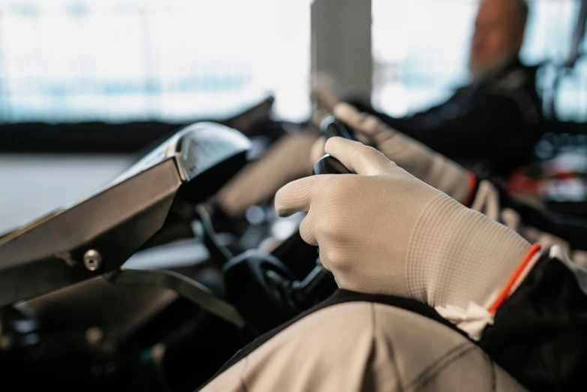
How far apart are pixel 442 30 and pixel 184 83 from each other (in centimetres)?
169

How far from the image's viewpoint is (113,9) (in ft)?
10.2

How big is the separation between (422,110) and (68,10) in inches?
93.8

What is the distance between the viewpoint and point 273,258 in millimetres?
552

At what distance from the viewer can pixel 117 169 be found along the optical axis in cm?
272

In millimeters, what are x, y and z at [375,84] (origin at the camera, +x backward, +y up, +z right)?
(-3039, 700, 514)

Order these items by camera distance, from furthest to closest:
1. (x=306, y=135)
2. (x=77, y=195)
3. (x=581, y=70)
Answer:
(x=581, y=70) > (x=77, y=195) > (x=306, y=135)

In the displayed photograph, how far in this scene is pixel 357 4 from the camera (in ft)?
9.16

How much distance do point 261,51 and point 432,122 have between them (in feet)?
5.02

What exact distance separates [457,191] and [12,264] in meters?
0.55

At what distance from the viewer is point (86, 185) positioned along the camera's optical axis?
2.20m

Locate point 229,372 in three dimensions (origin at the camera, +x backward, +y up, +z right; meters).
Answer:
(-0.35, -0.13, -0.05)

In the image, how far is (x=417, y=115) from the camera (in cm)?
194

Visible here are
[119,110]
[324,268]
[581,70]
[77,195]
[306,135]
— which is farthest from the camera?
[119,110]

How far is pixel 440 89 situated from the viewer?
10.2 ft

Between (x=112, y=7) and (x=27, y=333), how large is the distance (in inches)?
114

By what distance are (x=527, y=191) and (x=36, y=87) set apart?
3.17 meters

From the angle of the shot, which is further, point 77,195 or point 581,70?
point 581,70

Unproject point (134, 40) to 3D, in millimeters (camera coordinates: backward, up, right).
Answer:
(-3139, 1011, -1032)

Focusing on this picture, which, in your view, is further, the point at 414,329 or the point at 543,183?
the point at 543,183

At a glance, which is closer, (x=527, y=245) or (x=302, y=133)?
(x=527, y=245)

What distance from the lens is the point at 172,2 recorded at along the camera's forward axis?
3.03 metres

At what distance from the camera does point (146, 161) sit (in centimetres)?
51
